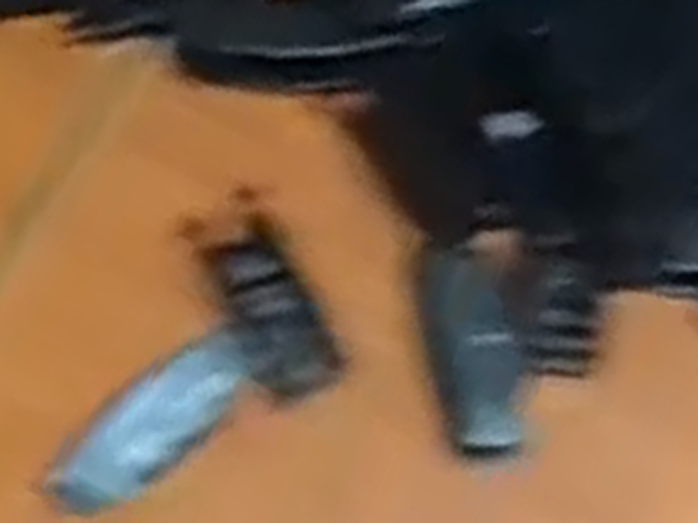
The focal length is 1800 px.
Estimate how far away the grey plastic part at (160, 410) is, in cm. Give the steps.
Edge pixels: (59, 506), (240, 348)
Actual size ≈ 5.0 cm
Apparent size = √((240 − 59)² + (506 − 348)²) = 240 px
Depth = focal length × actual size ÷ apparent size = 1800 × 5.0 ÷ 240 = 37.5 cm
